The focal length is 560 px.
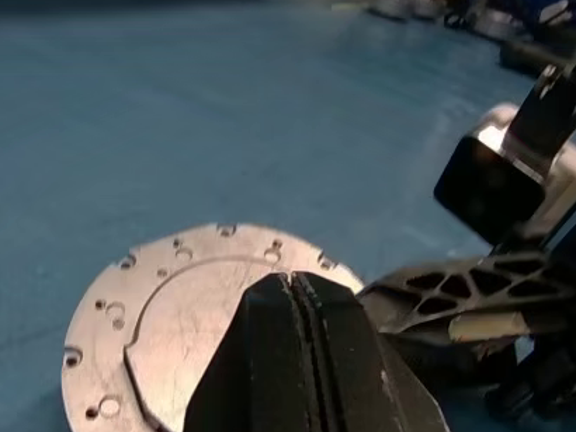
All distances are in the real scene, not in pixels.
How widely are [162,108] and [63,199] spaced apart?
0.507 feet

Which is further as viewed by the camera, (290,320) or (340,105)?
(340,105)

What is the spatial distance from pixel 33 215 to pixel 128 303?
133 mm

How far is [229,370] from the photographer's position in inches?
2.78

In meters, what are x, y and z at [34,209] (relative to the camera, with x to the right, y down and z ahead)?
(-0.128, -0.003, 0.272)

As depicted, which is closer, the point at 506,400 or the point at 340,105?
the point at 506,400

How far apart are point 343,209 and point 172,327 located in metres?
0.199

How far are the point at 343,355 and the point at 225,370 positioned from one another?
0.050 feet

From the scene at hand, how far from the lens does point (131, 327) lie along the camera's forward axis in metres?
0.159

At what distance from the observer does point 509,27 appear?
0.994m

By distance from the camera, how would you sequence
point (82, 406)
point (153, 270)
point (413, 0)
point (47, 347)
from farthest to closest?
point (413, 0) > point (47, 347) > point (153, 270) > point (82, 406)

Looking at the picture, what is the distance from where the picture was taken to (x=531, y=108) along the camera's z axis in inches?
8.56

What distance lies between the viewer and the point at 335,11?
3.006 ft

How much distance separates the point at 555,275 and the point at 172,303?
122 millimetres

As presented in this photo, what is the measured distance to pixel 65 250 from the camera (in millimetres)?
249

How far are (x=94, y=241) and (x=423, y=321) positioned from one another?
167 millimetres

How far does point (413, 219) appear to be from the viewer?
351 millimetres

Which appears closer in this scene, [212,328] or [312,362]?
[312,362]

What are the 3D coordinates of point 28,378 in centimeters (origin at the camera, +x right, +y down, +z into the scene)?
(-9.0, 5.6, 18.3)

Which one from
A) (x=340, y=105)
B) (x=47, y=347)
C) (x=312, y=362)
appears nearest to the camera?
(x=312, y=362)

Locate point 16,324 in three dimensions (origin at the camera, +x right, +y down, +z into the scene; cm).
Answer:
(-10.4, 4.2, 20.2)

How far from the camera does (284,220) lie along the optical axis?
318 mm

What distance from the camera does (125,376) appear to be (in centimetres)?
14.9
